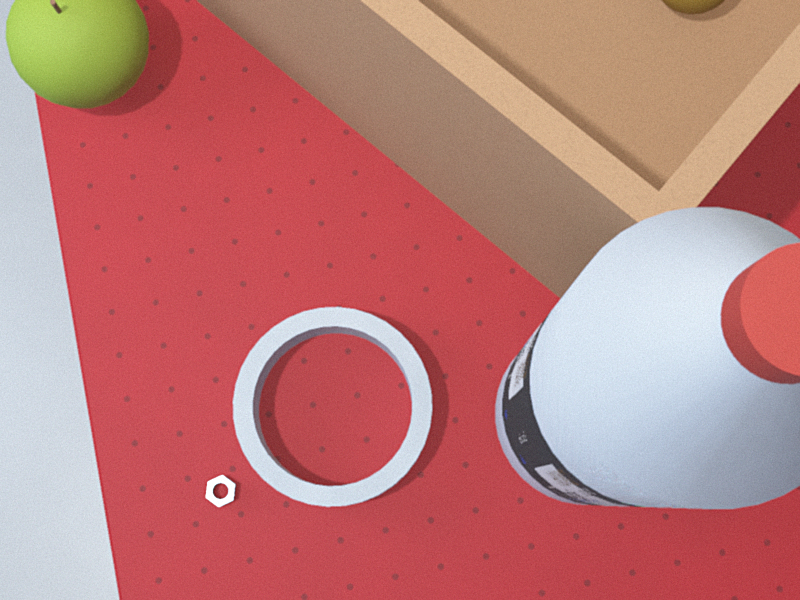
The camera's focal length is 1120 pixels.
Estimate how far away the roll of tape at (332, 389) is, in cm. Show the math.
True span ~ 9.4 cm
Edge pixels: (332, 307), (332, 505)
Span in the image = 505 - 307 = 198 px
Distance = focal length * true span / span in the image = 1120 * 9.4 / 198 = 53.2 cm
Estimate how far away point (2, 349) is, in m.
1.207
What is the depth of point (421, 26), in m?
0.407
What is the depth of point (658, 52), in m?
0.581
